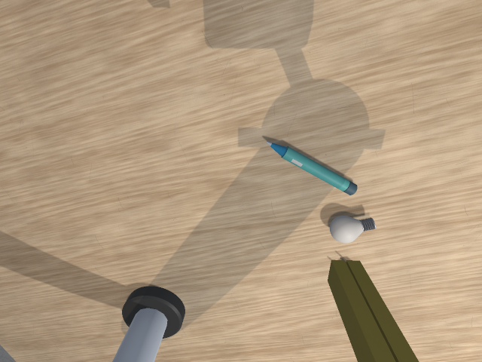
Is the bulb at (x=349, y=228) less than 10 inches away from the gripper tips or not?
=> Yep
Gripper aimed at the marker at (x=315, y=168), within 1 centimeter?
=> Nope
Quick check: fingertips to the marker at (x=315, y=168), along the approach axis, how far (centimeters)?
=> 16.3 centimeters
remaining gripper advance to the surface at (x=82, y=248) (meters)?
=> 0.185 meters
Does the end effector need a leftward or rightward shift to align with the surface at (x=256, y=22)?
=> Left
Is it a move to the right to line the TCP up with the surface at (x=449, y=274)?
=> Yep
